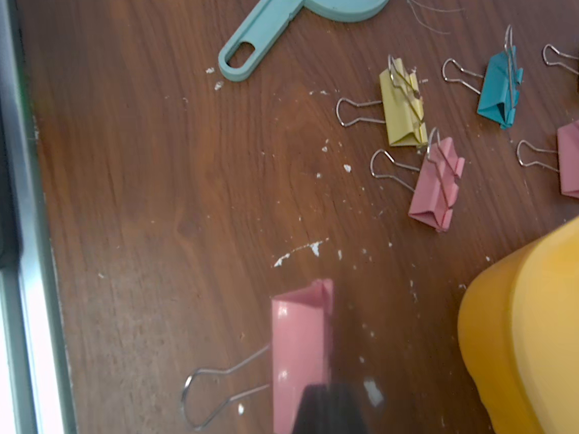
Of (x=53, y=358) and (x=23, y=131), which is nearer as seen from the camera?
(x=53, y=358)

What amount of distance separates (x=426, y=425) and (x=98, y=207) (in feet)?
0.74

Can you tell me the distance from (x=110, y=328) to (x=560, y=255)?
29.4 cm

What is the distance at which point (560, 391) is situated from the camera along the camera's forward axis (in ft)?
0.69

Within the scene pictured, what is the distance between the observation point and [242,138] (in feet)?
0.76

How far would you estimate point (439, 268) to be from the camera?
0.727 feet

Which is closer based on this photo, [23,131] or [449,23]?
[23,131]

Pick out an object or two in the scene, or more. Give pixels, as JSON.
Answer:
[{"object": "pink clip", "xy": [299, 351]}]

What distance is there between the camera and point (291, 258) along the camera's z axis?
213 mm

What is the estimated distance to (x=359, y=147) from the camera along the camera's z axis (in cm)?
23.9

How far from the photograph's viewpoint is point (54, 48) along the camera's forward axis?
232 millimetres

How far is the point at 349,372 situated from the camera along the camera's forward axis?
19.8 centimetres

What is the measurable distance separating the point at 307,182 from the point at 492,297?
124 millimetres

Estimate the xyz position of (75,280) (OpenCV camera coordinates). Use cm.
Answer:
(-11.7, 3.2, 19.8)

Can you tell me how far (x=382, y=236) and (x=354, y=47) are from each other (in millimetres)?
142

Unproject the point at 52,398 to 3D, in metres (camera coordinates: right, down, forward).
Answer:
(-0.120, 0.086, 0.184)

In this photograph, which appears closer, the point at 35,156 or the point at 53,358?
the point at 53,358

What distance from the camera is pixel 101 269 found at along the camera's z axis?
0.20 m
